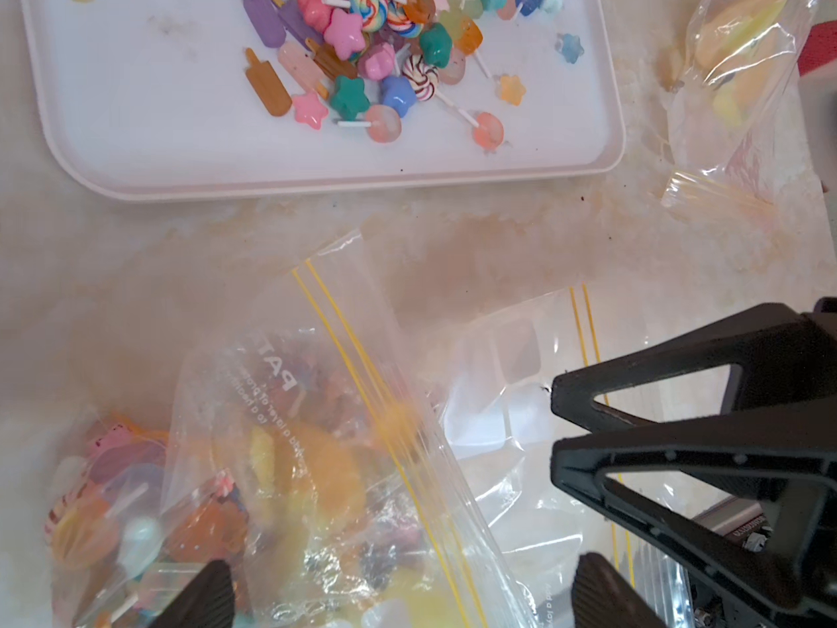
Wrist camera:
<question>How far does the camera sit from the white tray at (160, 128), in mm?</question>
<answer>232 millimetres</answer>
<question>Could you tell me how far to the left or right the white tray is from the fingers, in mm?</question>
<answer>left: 123 millimetres</answer>
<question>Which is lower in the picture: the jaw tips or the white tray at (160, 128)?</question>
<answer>the jaw tips</answer>
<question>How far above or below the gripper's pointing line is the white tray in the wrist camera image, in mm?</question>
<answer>up: 70 millimetres</answer>
